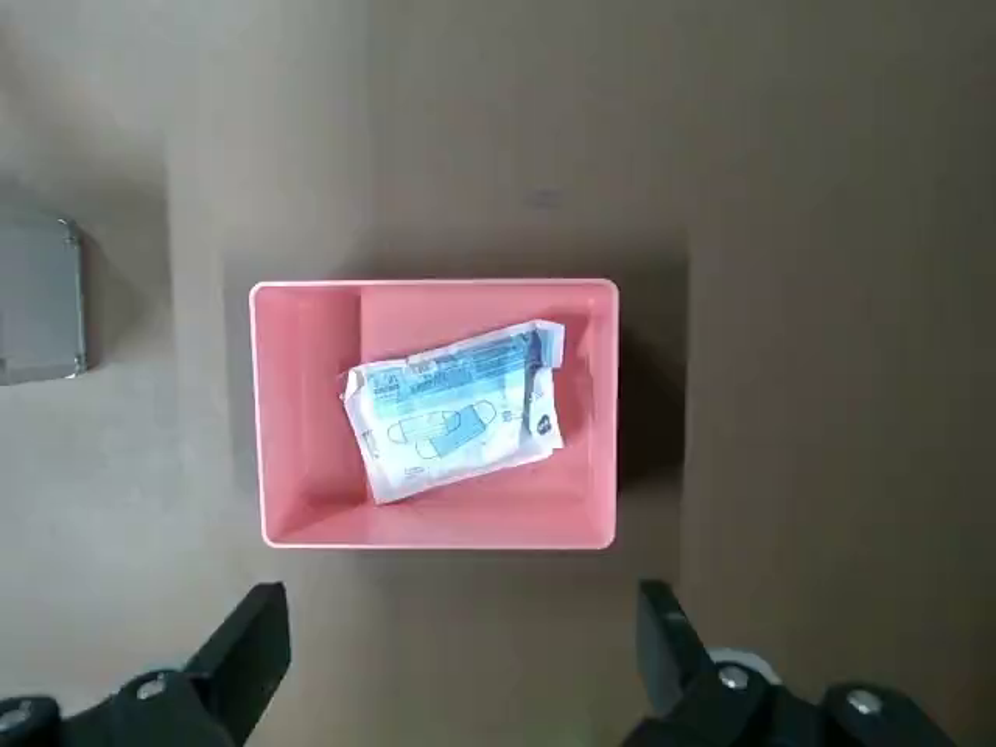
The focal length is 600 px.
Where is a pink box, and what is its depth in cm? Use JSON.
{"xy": [316, 330], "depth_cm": 62.5}
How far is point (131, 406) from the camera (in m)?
0.64
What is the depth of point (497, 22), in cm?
59.1
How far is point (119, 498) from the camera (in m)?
0.65
